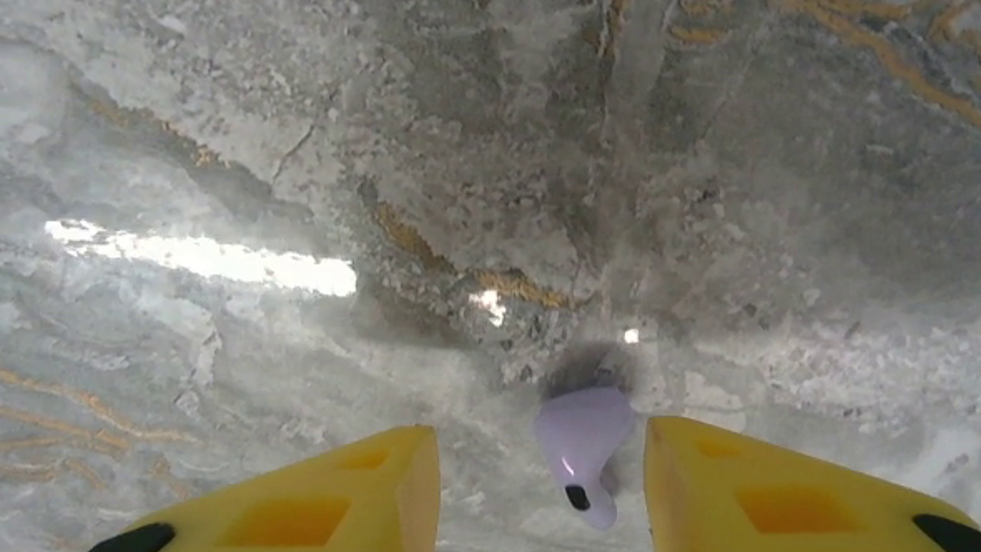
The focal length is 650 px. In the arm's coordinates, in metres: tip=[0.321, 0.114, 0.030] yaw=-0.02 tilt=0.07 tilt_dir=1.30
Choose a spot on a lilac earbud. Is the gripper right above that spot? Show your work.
Lilac earbud: pixel (586, 424)
Going straight down, the gripper lands at: (538, 372)
Gap right in the image ≈ 0.008 m
Gap up in the image ≈ -0.004 m
Image right, in the arm's axes = (cos(yaw), sin(yaw)) = (cos(-0.02), sin(-0.02)) = (1.000, -0.020)
Image up, in the arm's axes = (-sin(yaw), cos(yaw)) = (0.020, 1.000)
Move = gap right · image right + gap up · image up = 0.008 · (1.000, -0.020) + (-0.004) · (0.020, 1.000) = (0.008, -0.004) m
Goal = tip + move = (0.321, 0.114) + (0.008, -0.004) = (0.329, 0.110) m
Length of the move = √(0.008² + (-0.004)²) = 0.009 m
Lined up (within 0.02 m)? 0.009 < 0.02, so yes
